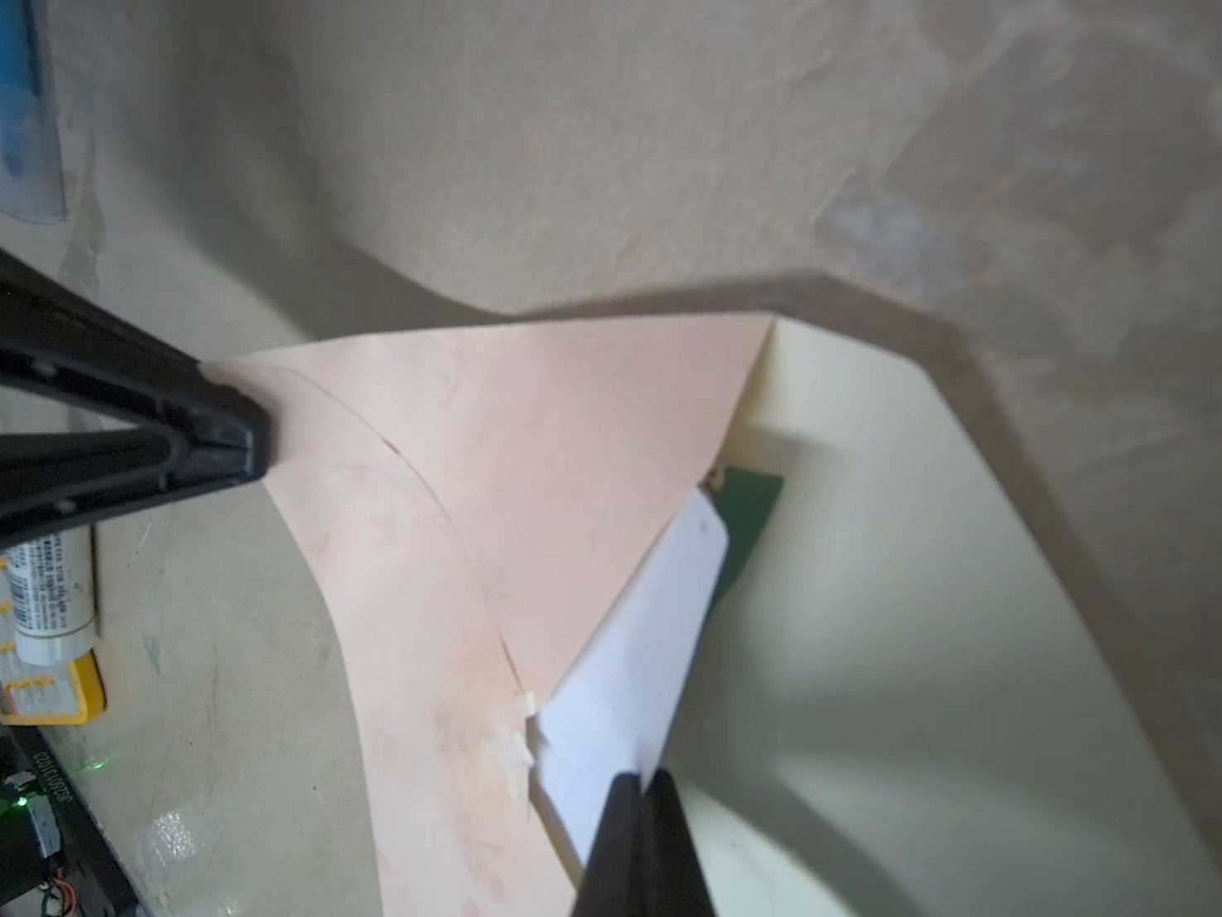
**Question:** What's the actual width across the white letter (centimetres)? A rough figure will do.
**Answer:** 2 centimetres wide.

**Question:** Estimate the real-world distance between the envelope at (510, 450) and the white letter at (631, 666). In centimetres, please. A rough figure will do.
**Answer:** It comes to 4 centimetres.

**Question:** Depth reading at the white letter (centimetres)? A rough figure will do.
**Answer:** It's about 10 centimetres away.

